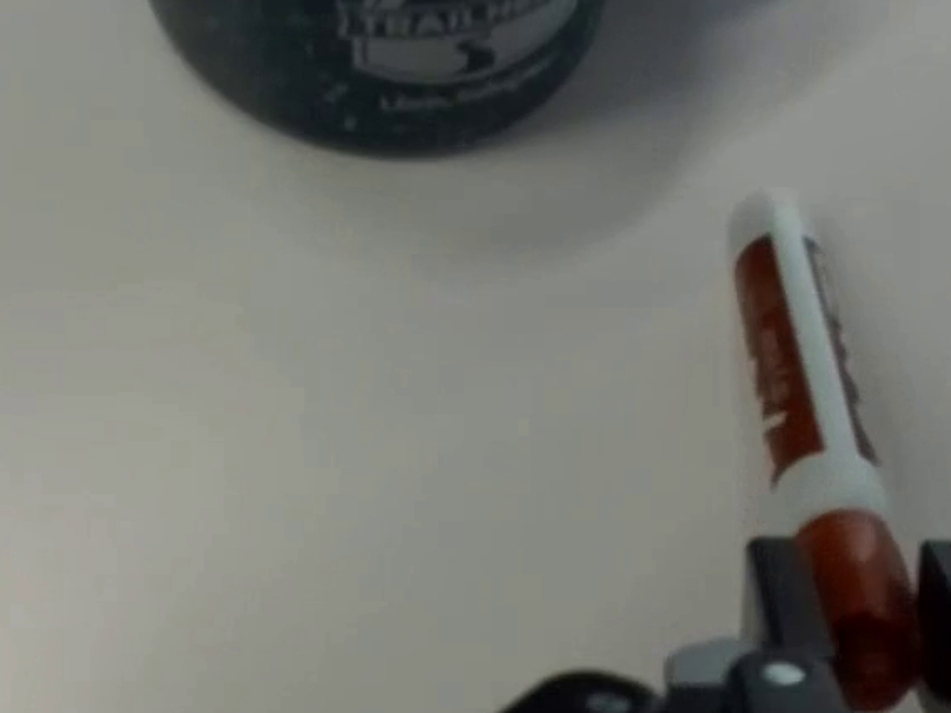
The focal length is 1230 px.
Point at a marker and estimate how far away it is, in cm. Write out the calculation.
Location: (829, 483)
Opposite edges: (773, 464), (868, 438)
Apparent size = √((868 - 773)² + (464 - 438)²) = 98 px
Actual size ≈ 1.6 cm
Distance = focal length · actual size / apparent size = 1230 · 1.6 / 98 = 20.1 cm
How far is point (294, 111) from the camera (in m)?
0.236
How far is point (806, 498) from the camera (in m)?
0.190
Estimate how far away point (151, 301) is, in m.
0.230
